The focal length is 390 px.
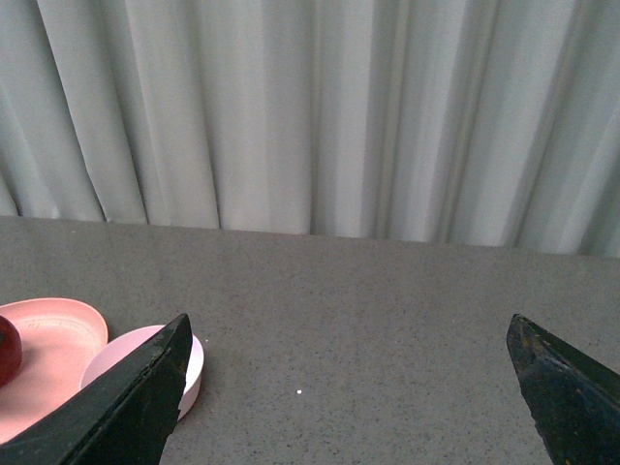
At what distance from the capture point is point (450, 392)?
427 millimetres

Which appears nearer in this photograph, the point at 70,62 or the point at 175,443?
the point at 175,443

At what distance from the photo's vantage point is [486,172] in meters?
0.663

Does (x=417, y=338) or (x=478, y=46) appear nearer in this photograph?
(x=417, y=338)

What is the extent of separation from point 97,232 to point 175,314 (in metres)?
0.319

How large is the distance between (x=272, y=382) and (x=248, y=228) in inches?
14.29

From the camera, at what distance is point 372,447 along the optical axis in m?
0.373

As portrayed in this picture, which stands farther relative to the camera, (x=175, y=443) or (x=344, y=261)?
(x=344, y=261)

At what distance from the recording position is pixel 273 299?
566 millimetres

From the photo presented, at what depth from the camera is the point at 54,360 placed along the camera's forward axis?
0.464 m

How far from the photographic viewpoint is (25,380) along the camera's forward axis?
1.441 feet

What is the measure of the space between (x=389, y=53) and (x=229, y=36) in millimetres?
243

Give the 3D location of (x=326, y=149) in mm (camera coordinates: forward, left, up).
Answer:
(658, -28, 149)

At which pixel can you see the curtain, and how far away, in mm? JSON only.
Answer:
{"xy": [311, 115], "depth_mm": 629}

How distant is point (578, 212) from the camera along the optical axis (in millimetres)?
660

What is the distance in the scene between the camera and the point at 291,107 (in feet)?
1.994

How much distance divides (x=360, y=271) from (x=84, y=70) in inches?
21.11

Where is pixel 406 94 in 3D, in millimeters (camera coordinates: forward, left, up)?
(621, -155, 231)
